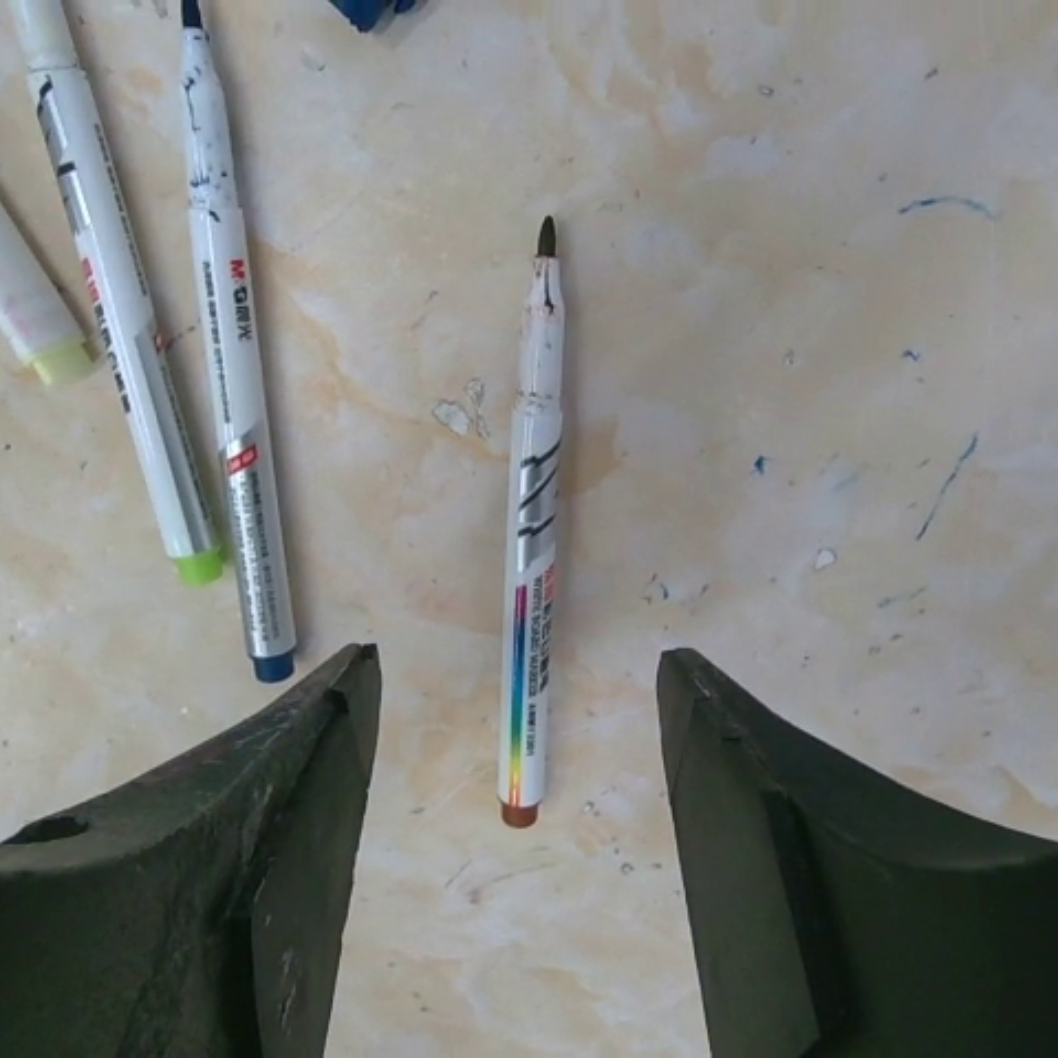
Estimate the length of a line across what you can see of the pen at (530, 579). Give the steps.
Physical size ≈ 13.3 cm
Endpoints: (522, 825), (543, 224)
Size in pixels = sqrt((543 - 522)^2 + (825 - 224)^2) = 601 px
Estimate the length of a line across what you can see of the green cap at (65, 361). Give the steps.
Physical size ≈ 1.0 cm
Endpoints: (40, 374), (87, 350)
Size in pixels = sqrt((87 - 40)^2 + (374 - 350)^2) = 53 px
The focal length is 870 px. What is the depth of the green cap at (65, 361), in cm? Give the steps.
Distance = focal length * physical size / size in pixels = 870 * 1.0 / 53 = 16.4 cm
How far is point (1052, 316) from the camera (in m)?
0.164
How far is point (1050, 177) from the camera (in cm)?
15.6
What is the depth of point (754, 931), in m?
0.087
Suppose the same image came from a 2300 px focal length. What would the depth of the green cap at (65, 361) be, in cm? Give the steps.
Distance = focal length * physical size / size in pixels = 2300 * 1.0 / 53 = 43.4 cm
